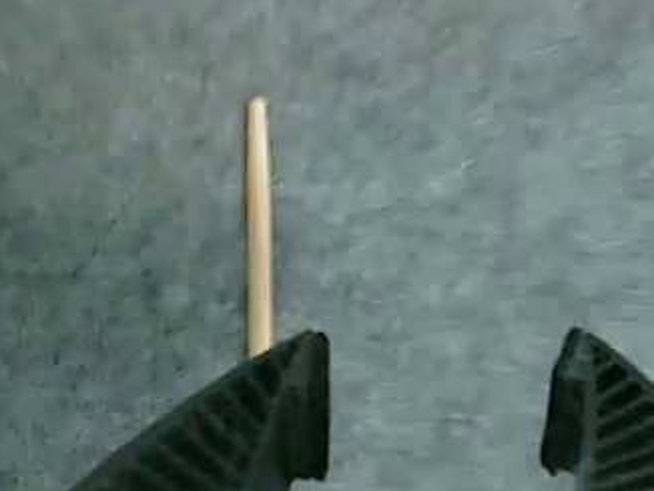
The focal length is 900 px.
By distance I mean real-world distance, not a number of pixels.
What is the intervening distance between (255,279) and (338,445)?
0.05 m

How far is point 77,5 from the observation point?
269mm

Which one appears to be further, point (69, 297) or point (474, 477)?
point (69, 297)

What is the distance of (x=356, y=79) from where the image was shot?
24.7 centimetres

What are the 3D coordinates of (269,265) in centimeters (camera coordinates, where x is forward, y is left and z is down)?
(23.7, 1.5, 0.5)

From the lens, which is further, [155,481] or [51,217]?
[51,217]

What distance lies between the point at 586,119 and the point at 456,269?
53mm

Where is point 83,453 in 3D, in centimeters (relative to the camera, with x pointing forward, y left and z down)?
(23.6, 6.1, 5.2)

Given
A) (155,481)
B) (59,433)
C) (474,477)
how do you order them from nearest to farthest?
1. (155,481)
2. (474,477)
3. (59,433)

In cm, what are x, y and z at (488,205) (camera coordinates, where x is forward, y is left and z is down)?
(23.1, -4.2, -1.0)

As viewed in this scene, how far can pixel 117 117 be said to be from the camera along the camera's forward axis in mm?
257

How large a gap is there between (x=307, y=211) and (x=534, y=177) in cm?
6.0

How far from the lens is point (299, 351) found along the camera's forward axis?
0.414ft

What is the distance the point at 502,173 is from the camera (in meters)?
0.23

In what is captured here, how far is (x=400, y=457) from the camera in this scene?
8.66 inches

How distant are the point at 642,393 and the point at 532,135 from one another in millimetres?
130

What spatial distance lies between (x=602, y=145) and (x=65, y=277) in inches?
5.76

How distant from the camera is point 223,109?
9.91 inches

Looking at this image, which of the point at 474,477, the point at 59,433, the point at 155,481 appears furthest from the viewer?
the point at 59,433

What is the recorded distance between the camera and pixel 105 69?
0.859ft

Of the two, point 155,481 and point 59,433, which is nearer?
point 155,481

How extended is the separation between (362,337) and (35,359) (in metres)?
0.09

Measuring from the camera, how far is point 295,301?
234 mm
